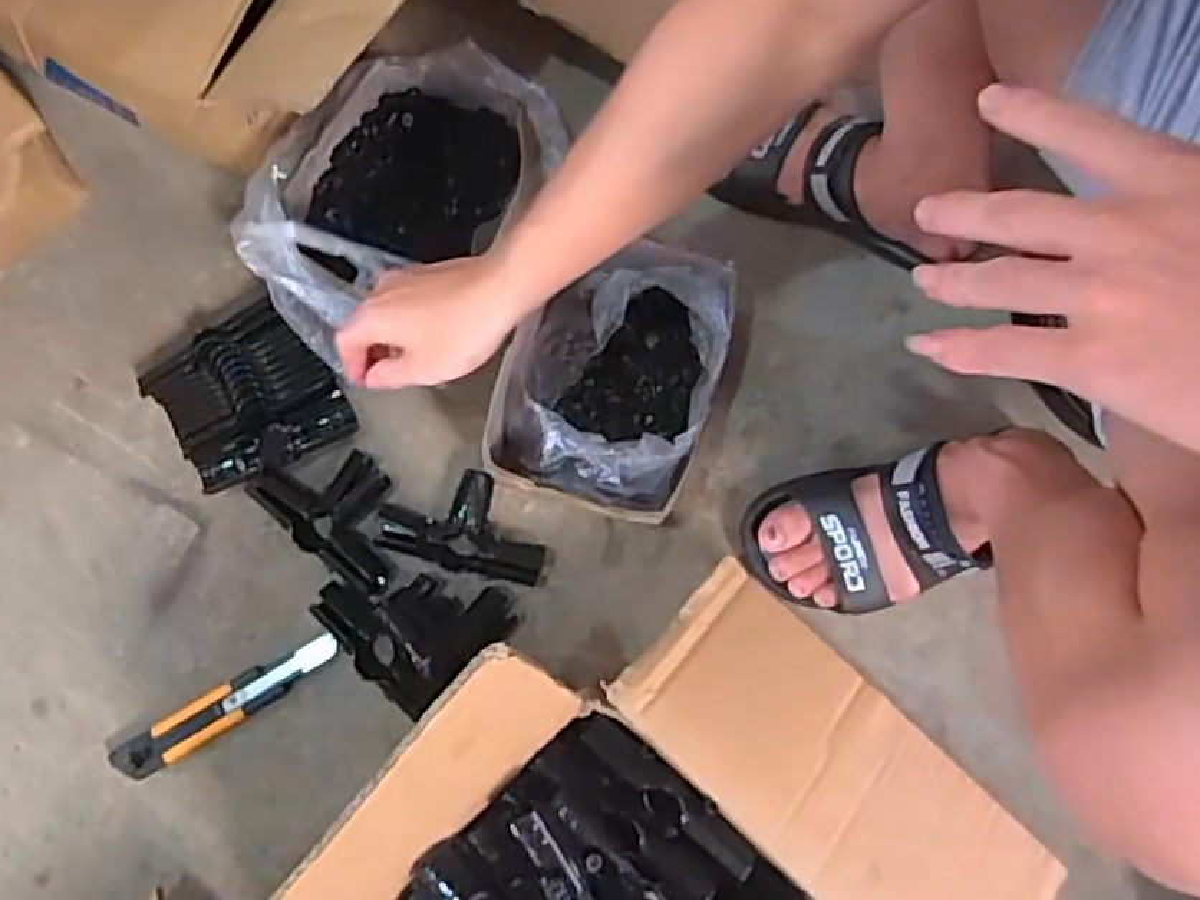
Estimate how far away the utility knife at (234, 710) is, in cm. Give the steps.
Edges: (114, 769), (339, 645)
Physical size parallel to the image plane ≈ 20.2 cm
Size in pixels = √((339 − 114)² + (769 − 645)²) = 257 px
Focal length ≈ 900 px
Distance from the camera = focal length × physical size / size in pixels = 900 × 20.2 / 257 = 70.7 cm
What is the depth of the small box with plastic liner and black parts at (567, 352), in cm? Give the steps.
Edges: (666, 244), (581, 504)
Physical size parallel to the image plane ≈ 20.8 cm
Size in pixels = √((666 − 581)² + (504 − 244)²) = 274 px
Distance from the camera = focal length × physical size / size in pixels = 900 × 20.8 / 274 = 68.3 cm
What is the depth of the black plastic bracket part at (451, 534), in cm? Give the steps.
Edges: (376, 517), (549, 552)
Physical size parallel to the image plane ≈ 14.2 cm
Size in pixels = √((549 − 376)² + (552 − 517)²) = 177 px
Distance from the camera = focal length × physical size / size in pixels = 900 × 14.2 / 177 = 72.2 cm
